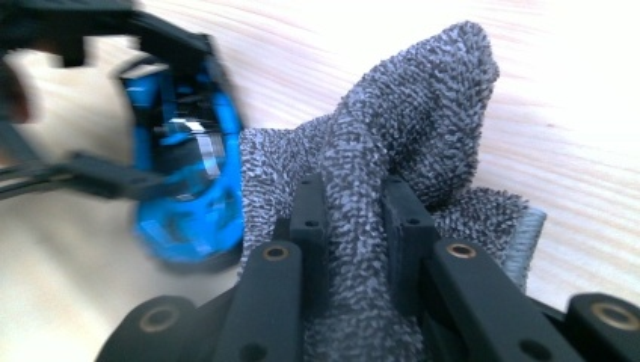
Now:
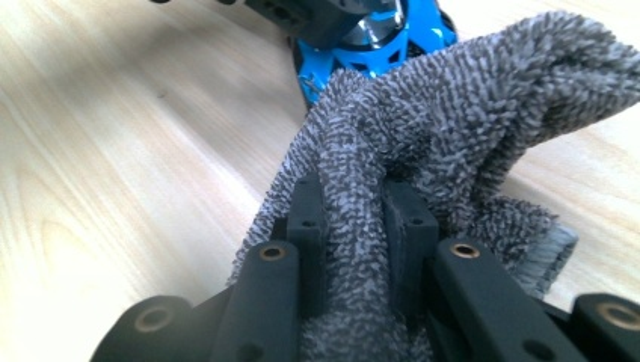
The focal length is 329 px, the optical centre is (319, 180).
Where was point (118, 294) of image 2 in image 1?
out of view
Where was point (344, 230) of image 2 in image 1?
moved
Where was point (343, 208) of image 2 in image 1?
moved
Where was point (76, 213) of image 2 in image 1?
out of view
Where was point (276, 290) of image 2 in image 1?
on the gripper
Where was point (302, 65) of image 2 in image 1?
[134, 219]
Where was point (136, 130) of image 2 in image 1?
[14, 281]
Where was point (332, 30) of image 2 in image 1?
moved
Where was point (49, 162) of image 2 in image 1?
out of view
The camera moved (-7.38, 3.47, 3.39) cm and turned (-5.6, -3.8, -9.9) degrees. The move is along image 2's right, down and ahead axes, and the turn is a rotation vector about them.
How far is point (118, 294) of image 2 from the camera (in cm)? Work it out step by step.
Match in image 1: out of view, so can't triangulate
Depth ≈ 13.0 cm
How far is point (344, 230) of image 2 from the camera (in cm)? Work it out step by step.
Match in image 1: it moved, so can't triangulate
Depth ≈ 7.6 cm
